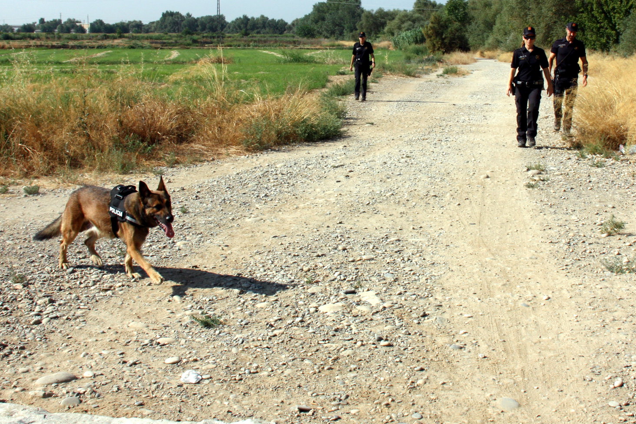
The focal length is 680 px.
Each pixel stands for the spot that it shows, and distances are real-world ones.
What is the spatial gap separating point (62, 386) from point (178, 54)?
61261 millimetres

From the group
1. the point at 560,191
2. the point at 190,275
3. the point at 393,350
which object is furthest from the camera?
the point at 560,191

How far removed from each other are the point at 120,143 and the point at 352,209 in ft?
19.1

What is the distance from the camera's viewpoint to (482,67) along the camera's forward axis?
142 feet

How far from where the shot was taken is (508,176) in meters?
9.50

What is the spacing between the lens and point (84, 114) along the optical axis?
41.0ft

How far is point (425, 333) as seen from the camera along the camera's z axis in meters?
4.85

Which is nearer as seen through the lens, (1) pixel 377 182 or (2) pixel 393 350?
(2) pixel 393 350

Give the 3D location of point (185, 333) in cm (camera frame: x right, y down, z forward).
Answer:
(-91, 84, 497)

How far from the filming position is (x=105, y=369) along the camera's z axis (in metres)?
4.55

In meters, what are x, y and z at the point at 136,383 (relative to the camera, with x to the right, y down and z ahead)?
(-1.08, 1.02, 4.35)

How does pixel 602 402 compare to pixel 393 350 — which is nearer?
pixel 602 402

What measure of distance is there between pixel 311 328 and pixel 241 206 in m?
3.77

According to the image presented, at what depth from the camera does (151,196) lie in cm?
561

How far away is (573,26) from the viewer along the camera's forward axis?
1165cm

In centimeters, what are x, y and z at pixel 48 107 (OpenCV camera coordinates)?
(-464, -184, 1232)

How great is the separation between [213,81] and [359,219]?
27.2 feet

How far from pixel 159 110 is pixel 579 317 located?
33.0 feet

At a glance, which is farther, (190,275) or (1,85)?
(1,85)

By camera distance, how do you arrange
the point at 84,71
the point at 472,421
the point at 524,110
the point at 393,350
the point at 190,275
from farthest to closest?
the point at 84,71, the point at 524,110, the point at 190,275, the point at 393,350, the point at 472,421

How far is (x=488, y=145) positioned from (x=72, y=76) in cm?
821

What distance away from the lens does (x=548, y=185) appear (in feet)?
29.2

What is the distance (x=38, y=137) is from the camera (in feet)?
39.4
